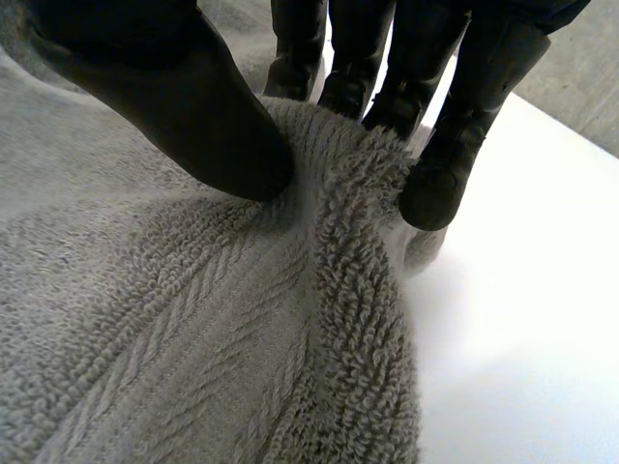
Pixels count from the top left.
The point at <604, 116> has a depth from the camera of 47 cm.
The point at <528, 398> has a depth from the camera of 21 cm.
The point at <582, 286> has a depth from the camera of 27 cm.
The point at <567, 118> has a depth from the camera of 51 cm.
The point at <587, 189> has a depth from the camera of 37 cm.
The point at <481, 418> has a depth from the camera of 21 cm.
